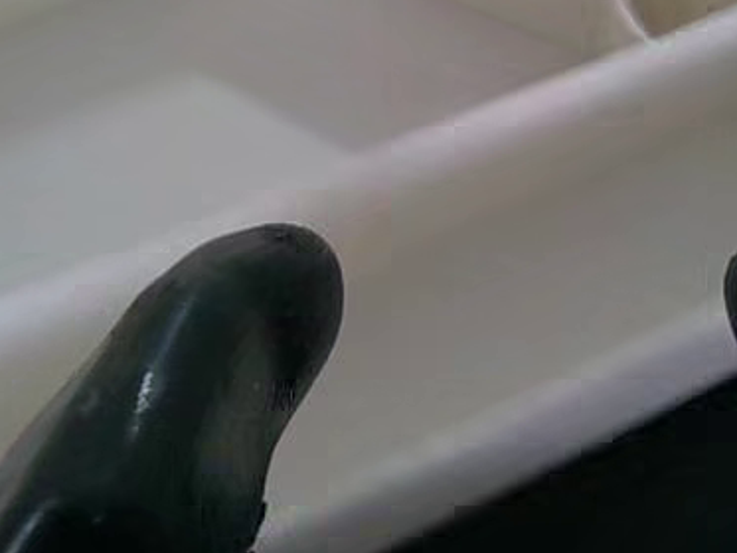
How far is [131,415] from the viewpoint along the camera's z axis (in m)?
0.064

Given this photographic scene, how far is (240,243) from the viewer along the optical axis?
0.089 metres

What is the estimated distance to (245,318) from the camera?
77mm

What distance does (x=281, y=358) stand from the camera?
83mm

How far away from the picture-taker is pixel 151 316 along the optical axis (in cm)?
7.3

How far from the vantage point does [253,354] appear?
7.7cm

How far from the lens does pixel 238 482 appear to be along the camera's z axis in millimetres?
73

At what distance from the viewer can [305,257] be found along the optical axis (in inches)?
3.61

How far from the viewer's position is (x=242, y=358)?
75 mm
